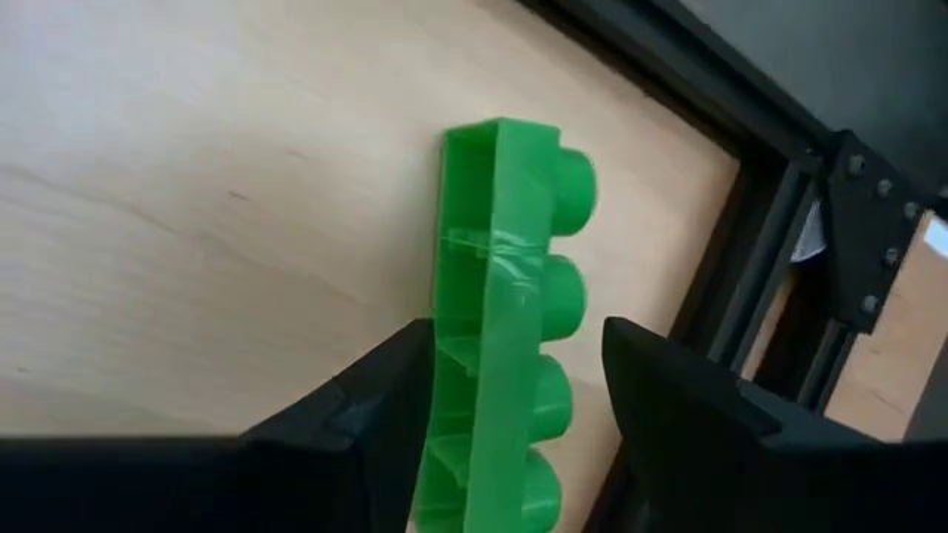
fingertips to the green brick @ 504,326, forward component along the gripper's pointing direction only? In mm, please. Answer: 6 mm
